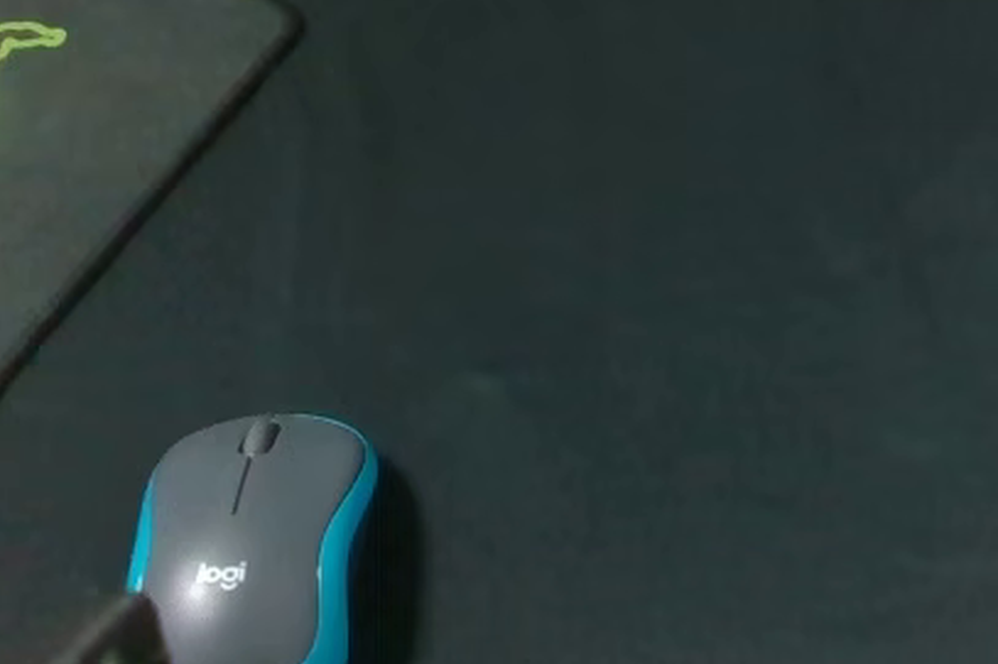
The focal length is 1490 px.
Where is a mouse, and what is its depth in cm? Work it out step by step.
Pixel: (258, 501)
Edges: (130, 563), (348, 598)
Size in the image = √((348 − 130)² + (598 − 563)²) = 221 px
Actual size ≈ 5.3 cm
Distance from the camera = focal length × actual size ÷ size in the image = 1490 × 5.3 ÷ 221 = 35.7 cm
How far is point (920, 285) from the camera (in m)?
0.475
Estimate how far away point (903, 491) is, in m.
0.425
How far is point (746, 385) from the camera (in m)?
0.447
